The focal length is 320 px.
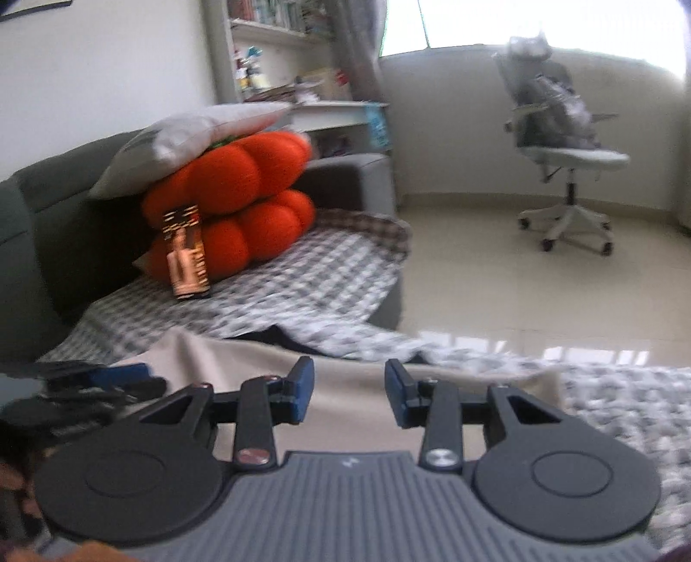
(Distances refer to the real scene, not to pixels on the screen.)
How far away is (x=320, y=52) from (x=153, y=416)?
2311 mm

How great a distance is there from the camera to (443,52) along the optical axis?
1576 millimetres

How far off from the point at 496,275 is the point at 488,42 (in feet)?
5.07

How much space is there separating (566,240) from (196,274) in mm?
1592

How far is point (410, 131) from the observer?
6.304ft

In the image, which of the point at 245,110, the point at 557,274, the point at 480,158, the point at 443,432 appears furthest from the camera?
the point at 480,158

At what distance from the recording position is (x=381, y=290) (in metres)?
0.57

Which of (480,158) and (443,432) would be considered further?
(480,158)

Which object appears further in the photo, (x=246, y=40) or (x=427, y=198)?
(x=427, y=198)

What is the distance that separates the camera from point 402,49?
65.88 inches

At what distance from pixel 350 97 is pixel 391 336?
1.90 meters

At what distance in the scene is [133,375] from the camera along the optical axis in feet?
0.71

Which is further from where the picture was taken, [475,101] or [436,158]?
[436,158]

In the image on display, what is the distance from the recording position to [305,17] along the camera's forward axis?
140.3 centimetres

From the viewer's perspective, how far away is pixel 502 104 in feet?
5.20

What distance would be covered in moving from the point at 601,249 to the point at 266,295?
153.5 cm

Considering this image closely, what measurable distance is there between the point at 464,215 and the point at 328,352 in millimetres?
1776

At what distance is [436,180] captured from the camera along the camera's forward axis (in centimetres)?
202.4

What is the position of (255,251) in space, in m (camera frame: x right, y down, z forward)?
(-0.161, -0.063, 0.549)

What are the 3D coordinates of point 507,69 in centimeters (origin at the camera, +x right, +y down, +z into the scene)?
(80.5, -108.9, 118.6)

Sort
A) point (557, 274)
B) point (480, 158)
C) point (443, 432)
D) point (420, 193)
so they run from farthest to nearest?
point (420, 193) > point (480, 158) > point (557, 274) > point (443, 432)

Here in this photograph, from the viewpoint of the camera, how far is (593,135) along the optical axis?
41.17 inches

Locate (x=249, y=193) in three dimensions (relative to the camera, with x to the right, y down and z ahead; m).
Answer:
(-0.169, -0.161, 0.522)
